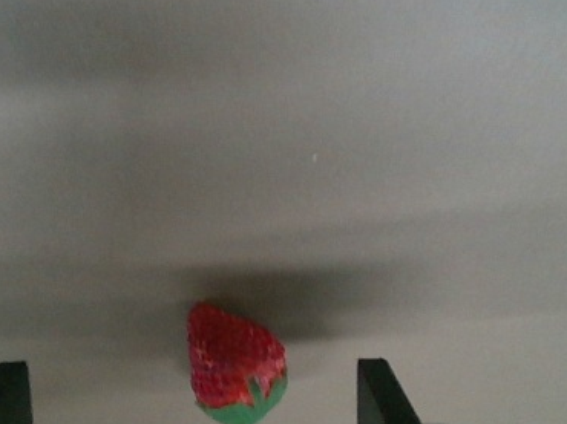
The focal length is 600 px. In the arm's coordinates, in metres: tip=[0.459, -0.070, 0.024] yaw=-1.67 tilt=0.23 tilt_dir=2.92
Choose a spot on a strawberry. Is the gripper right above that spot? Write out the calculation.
Strawberry: at (238, 363)
Where the gripper would land: (198, 339)
Offset right in the image: about 0.011 m
Offset up in the image: about -0.003 m
Image right, in the arm's axes = (cos(yaw), sin(yaw)) = (cos(-1.67), sin(-1.67)) = (-0.099, -0.995)
Image up, in the arm's axes = (-sin(yaw), cos(yaw)) = (0.995, -0.099)
Move = offset right * image right + offset up * image up = 0.011 * (-0.099, -0.995) + (-0.003) * (0.995, -0.099) = (-0.004, -0.011) m
Goal = tip + move = (0.459, -0.070) + (-0.004, -0.011) = (0.455, -0.081) m
Distance to move = sqrt((-0.004)^2 + (-0.011)^2) = 0.012 m
Lined up (within 0.02 m)? 0.012 < 0.02, so yes
